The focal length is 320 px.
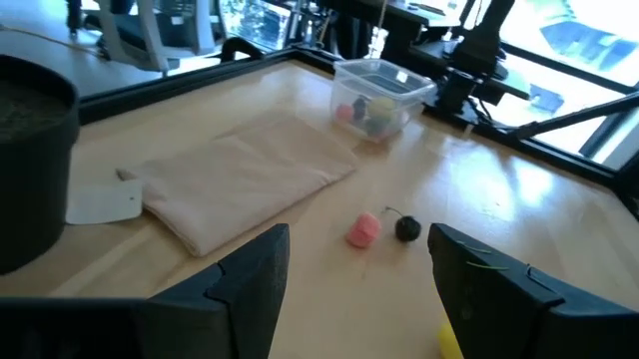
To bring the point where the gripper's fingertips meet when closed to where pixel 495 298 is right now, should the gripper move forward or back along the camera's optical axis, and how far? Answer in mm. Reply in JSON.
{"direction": "back", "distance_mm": 45}

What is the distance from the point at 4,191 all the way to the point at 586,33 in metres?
3.55

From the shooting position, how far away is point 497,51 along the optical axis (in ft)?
1.96

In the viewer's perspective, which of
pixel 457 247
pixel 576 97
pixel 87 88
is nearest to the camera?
pixel 457 247

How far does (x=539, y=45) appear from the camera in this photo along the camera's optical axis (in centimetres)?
273.2

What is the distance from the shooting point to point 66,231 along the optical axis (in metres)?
0.22

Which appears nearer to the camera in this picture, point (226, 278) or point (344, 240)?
point (226, 278)

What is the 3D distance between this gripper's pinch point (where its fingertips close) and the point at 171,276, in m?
0.16

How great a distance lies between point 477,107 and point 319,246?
582 mm

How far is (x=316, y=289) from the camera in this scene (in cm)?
24.4

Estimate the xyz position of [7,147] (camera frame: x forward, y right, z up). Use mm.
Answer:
(146, -144, 16)

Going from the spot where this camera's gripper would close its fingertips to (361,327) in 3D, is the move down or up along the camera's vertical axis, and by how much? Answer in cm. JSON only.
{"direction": "down", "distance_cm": 8.4}

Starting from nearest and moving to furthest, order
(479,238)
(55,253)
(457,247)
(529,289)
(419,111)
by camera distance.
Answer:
1. (529,289)
2. (457,247)
3. (55,253)
4. (479,238)
5. (419,111)

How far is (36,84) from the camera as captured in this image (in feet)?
0.66

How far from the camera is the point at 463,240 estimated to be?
0.290ft

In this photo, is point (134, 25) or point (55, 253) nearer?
point (55, 253)

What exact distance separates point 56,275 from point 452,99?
0.67m

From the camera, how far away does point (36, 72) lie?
0.654ft

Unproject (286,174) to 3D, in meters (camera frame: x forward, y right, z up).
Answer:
(0.344, -0.039, 0.009)

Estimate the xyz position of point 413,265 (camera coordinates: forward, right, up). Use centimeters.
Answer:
(29.7, 8.4, -7.7)

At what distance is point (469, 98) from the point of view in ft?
2.20

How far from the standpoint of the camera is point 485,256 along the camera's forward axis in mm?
78

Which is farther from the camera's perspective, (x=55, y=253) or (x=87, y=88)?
(x=87, y=88)

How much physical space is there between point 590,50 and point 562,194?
298.3cm

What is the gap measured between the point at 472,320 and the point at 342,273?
197 millimetres

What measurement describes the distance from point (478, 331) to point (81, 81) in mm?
2700

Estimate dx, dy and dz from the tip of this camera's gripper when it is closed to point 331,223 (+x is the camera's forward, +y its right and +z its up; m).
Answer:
(0.204, -0.001, -0.021)
